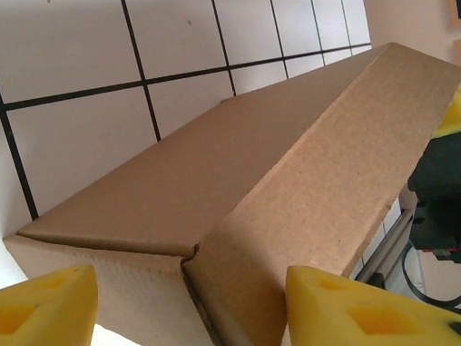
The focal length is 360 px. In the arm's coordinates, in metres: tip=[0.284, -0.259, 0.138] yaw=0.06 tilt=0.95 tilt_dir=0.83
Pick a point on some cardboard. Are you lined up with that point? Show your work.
Cardboard: pixel (285, 177)
Where the gripper would land, going straight down: (188, 283)
Error right in the image ≈ 0.032 m
Error up in the image ≈ 0.029 m
Image right, in the arm's axes = (cos(yaw), sin(yaw)) = (cos(0.06), sin(0.06)) = (0.998, 0.060)
Image up, in the arm's axes = (-sin(yaw), cos(yaw)) = (-0.060, 0.998)
Move = error right × image right + error up × image up = 0.032 × (0.998, 0.060) + 0.029 × (-0.060, 0.998) = (0.030, 0.031) m
New position = tip + move = (0.284, -0.259) + (0.030, 0.031) = (0.314, -0.228) m
Length of the move = √(0.030² + 0.031²) = 0.043 m
Lined up (within 0.02 m)? 0.043 ≥ 0.02, so no
